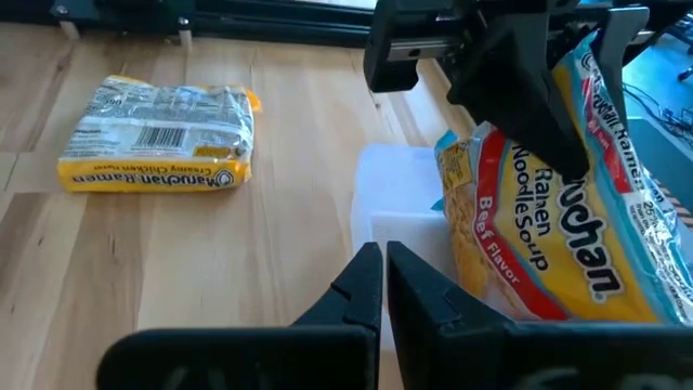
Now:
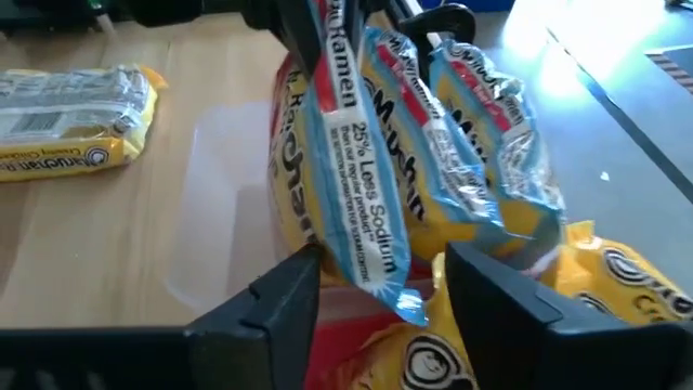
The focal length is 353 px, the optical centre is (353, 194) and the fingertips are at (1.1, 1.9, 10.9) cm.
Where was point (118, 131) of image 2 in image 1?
[238, 154]
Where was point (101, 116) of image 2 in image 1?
[224, 138]
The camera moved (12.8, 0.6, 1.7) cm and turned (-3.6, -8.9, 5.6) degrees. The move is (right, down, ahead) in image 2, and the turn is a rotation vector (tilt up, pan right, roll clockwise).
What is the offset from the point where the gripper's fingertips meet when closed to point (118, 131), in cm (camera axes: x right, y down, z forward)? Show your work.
In image 1: (238, 154)
Lens distortion: small
Corrected for the turn = (238, 154) rotated by (3.6, 8.9, -5.6) degrees = (291, 142)
Disparity in x = 291 − 118 = 173 px
Pixels from centre = 291 − 353 = -62 px
Depth = (focal length × move right − pixels from centre × move ahead) / disparity = (353 × 12.8 − (-62) × 1.7) / 173 = (4518.4 − (-105.4)) / 173 = 4623.8 / 173 = 26.7 cm
Right of the camera ≈ -18.0 cm
Down from the camera ≈ -4.8 cm
From the fingertips = (right, down, depth) − fingertips = (-18.0, -4.8, 26.7) − (1.1, 1.9, 10.9) = (-19.1, -6.7, 15.8) cm
Is that point where the fingertips would close? no
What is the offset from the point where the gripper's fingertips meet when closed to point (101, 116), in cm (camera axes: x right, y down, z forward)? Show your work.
In image 1: (224, 138)
Lens distortion: small
Corrected for the turn = (224, 138) rotated by (3.6, 8.9, -5.6) degrees = (277, 128)
Disparity in x = 277 − 101 = 176 px
Pixels from centre = 277 − 353 = -76 px
Depth = (focal length × move right − pixels from centre × move ahead) / disparity = (353 × 12.8 − (-76) × 1.7) / 176 = (4518.4 − (-129.2)) / 176 = 4647.6 / 176 = 26.4 cm
Right of the camera ≈ -19.1 cm
Down from the camera ≈ -5.9 cm
From the fingertips = (right, down, depth) − fingertips = (-19.1, -5.9, 26.4) − (1.1, 1.9, 10.9) = (-20.2, -7.8, 15.5) cm
Is that point where the fingertips would close? no
